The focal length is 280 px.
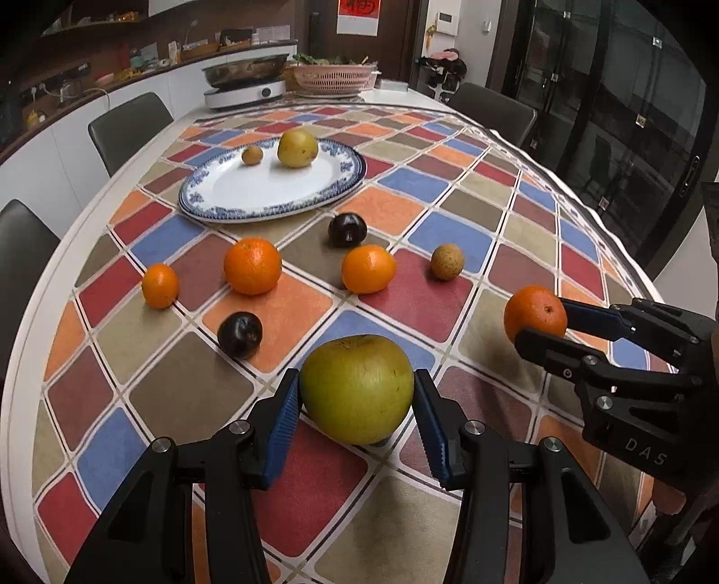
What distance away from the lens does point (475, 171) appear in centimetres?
34.6

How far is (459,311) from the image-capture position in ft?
0.609

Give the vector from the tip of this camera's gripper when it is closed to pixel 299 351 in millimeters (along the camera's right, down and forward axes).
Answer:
(-34, -7, 29)

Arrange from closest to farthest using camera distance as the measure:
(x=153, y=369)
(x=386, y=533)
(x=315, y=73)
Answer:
(x=386, y=533) < (x=153, y=369) < (x=315, y=73)

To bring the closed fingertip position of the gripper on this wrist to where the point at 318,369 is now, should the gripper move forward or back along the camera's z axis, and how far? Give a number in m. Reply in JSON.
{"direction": "back", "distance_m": 0.027}

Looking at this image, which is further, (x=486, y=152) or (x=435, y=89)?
(x=435, y=89)

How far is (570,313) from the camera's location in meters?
0.136

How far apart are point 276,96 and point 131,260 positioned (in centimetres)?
69.0

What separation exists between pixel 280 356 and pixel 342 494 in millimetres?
86

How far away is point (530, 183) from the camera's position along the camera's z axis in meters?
0.359

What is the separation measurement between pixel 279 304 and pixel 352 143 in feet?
1.031

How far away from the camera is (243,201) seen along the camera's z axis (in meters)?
0.249

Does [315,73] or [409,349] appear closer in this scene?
[409,349]

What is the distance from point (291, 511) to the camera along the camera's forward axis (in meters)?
0.105

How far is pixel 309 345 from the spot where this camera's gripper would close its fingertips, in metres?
0.044

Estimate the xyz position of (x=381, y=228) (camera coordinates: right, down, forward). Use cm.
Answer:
(2.2, -6.7, 23.5)

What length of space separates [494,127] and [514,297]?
73.0 centimetres

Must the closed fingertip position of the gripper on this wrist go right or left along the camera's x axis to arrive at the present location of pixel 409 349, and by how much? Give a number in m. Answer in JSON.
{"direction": "right", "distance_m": 0.033}

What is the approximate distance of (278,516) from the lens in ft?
0.335

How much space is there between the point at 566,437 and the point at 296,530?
0.172 m

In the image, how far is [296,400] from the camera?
104 mm

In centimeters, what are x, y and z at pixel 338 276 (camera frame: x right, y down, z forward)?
(-1.3, -2.1, 19.8)

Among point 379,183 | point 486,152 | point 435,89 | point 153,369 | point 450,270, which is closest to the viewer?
point 153,369

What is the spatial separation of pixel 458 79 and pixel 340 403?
232.9cm

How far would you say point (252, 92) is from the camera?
52.5 centimetres

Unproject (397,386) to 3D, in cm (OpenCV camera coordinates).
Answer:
(1.5, 3.0, 9.9)
